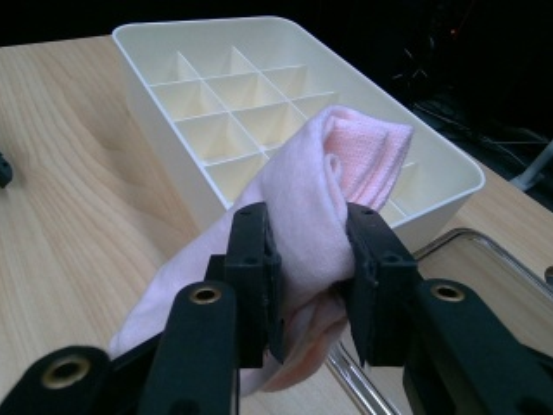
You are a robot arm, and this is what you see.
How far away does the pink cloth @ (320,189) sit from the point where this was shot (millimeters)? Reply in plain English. In this image, the depth of the pink cloth @ (320,189) is roughly 90 millimeters.
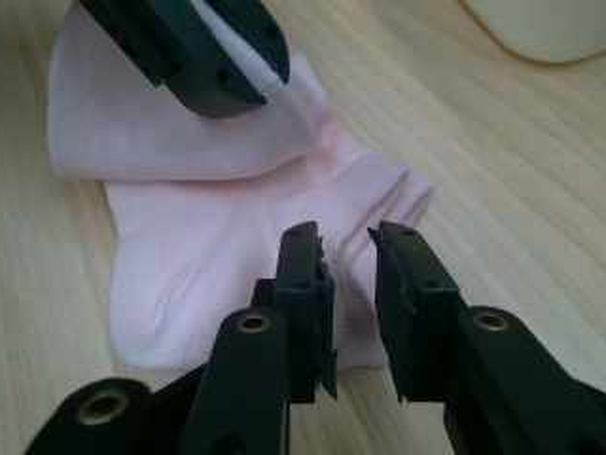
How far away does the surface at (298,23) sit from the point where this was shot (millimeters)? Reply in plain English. In this image, the depth of the surface at (298,23) is roughly 184 millimeters.
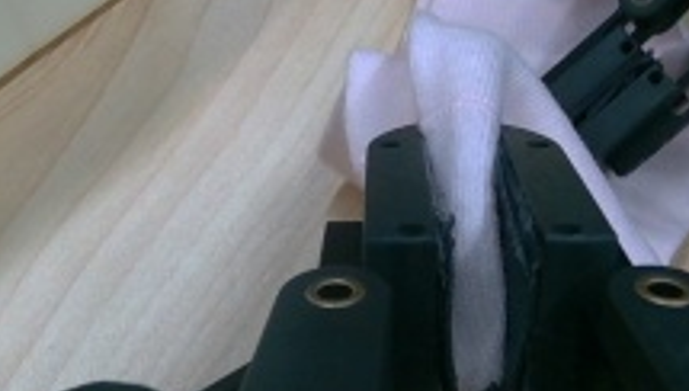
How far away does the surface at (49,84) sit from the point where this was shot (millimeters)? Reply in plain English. In this image, the depth of the surface at (49,84) is roughly 189 millimeters.
